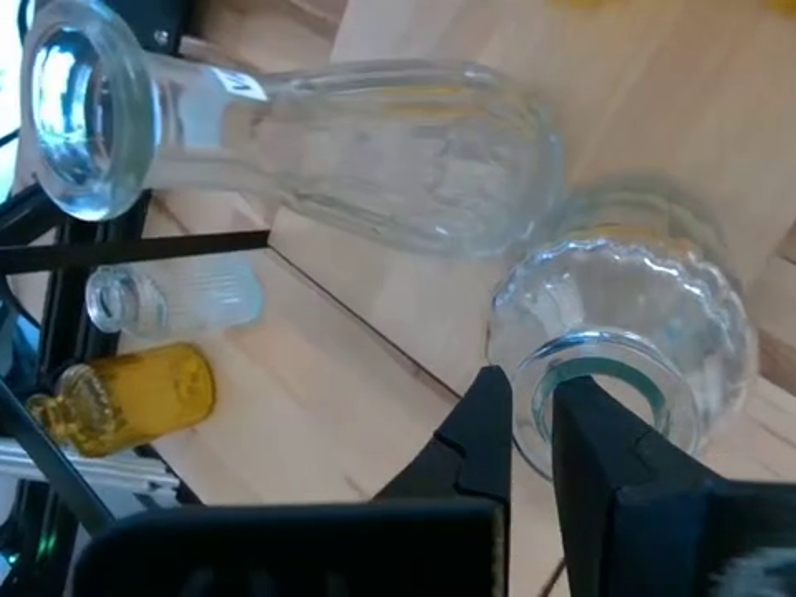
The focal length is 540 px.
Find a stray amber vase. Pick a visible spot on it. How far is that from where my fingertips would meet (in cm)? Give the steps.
Where the fingertips would meet: pixel (526, 390), depth: about 10.9 cm
Stray amber vase: pixel (135, 397), depth: about 34.5 cm
Forward = object depth - fingertip depth = 34.5 - 10.9 = 23.6 cm
Right of the fingertips: about -23.0 cm
Down from the fingertips: about 4.5 cm
Total distance = sqrt(forward^2 + right^2 + down^2) = sqrt(23.6^2 + (-23.0)^2 + 4.5^2) = 33.3 cm
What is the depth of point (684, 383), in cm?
10.0
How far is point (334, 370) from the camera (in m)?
0.329
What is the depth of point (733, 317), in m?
0.109
